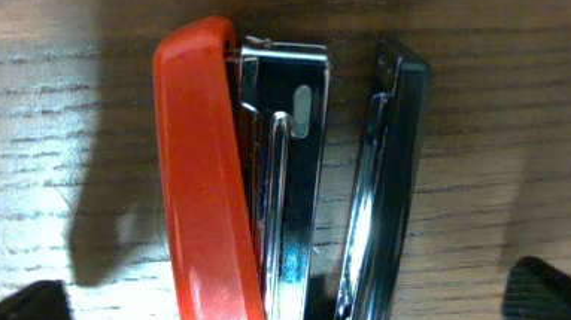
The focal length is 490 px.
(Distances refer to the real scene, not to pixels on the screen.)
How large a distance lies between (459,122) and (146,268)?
0.070 metres

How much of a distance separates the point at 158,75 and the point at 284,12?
0.026 meters

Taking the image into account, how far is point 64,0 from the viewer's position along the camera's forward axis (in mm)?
81

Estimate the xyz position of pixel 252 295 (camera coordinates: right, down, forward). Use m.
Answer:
(-0.005, 0.022, 0.080)

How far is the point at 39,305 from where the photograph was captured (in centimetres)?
8.0

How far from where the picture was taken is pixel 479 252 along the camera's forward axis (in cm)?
10.2

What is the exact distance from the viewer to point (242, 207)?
0.245ft

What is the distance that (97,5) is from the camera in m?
0.081

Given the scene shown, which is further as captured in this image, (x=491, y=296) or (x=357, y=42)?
(x=491, y=296)

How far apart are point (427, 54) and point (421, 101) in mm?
16

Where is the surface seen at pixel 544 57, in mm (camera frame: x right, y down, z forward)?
(46, -18, 85)

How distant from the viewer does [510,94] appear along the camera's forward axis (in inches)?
3.46

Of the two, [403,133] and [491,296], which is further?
[491,296]

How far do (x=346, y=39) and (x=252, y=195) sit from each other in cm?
3.2

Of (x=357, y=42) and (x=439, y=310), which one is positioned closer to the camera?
(x=357, y=42)

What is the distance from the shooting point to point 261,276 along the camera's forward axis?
8.2 cm

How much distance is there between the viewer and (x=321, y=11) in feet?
0.268

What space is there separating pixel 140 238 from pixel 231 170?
0.039 m

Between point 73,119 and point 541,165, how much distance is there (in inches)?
3.54

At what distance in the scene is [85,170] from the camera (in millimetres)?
94

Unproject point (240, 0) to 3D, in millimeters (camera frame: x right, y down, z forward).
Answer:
(-8, -27, 81)
